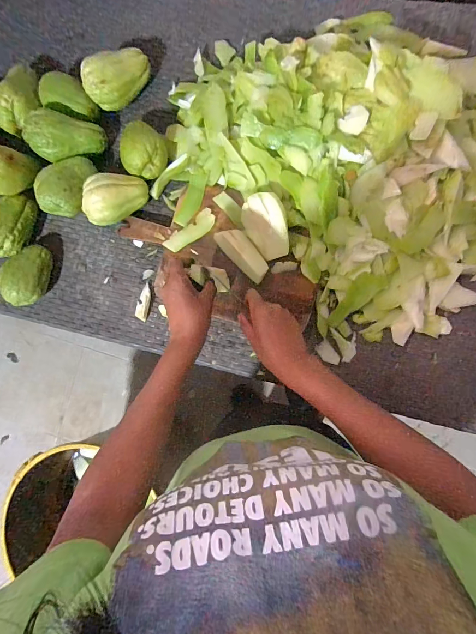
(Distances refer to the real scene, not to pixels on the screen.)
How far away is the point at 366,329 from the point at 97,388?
120.2cm

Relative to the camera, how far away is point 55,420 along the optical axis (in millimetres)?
1369

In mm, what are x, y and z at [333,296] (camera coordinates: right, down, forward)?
(172, -37, 598)

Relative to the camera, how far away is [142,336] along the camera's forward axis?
25.70 inches

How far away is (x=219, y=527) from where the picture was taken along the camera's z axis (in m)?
0.21

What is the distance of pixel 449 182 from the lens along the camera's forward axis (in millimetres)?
516

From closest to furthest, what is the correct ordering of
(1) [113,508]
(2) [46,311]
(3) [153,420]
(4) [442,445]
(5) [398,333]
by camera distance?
1. (1) [113,508]
2. (3) [153,420]
3. (5) [398,333]
4. (2) [46,311]
5. (4) [442,445]

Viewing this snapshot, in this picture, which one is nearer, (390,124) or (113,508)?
(113,508)

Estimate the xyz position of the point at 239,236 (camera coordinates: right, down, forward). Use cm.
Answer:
(0.4, -14.2, 59.3)

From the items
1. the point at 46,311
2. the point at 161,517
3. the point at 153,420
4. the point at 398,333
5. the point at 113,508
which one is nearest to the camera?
the point at 161,517

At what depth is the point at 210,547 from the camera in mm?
199

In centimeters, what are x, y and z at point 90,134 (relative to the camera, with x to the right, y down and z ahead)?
(-28.4, -35.2, 65.2)

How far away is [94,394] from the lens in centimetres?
141.7

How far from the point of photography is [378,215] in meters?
0.54

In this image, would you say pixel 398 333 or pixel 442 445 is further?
pixel 442 445

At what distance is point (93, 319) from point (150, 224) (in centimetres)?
22.0

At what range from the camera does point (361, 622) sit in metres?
0.17

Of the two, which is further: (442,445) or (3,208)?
(442,445)

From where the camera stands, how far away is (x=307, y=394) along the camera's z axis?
404 millimetres

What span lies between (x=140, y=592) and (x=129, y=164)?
2.049 feet

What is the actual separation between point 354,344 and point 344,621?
1.531ft

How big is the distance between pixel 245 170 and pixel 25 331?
1.31 metres

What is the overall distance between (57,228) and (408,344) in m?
0.72
